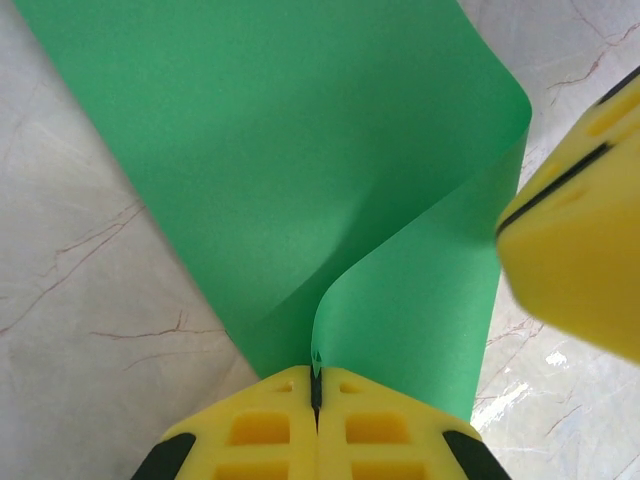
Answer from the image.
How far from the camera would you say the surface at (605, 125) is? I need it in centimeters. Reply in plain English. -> Along the camera's viewing axis, the surface at (605, 125) is 6.9cm out.
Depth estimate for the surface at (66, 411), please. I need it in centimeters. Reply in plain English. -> The estimated depth of the surface at (66, 411) from the camera is 7.7cm.
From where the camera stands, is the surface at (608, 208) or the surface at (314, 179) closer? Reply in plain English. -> Measured from the camera, the closer of the surface at (608, 208) and the surface at (314, 179) is the surface at (608, 208).
